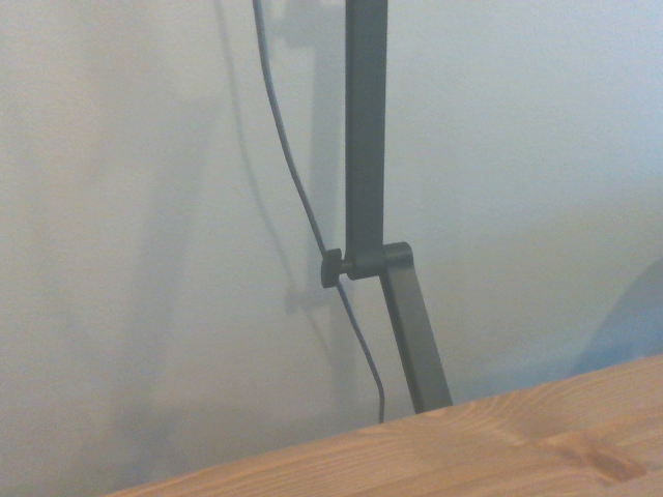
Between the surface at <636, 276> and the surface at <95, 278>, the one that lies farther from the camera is the surface at <636, 276>.
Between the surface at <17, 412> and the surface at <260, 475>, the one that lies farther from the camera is the surface at <17, 412>.
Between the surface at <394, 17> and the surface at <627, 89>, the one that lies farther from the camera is the surface at <627, 89>.
